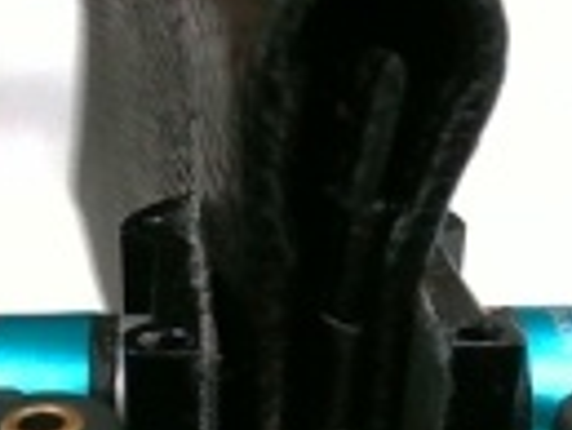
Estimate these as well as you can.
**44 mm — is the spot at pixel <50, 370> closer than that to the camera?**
No

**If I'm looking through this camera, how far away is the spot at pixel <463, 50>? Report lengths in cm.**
8 cm

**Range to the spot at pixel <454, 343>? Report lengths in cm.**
8 cm

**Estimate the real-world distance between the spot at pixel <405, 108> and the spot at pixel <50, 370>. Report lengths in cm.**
4 cm

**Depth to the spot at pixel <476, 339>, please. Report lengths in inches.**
3 in

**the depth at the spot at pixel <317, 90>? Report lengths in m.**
0.08 m

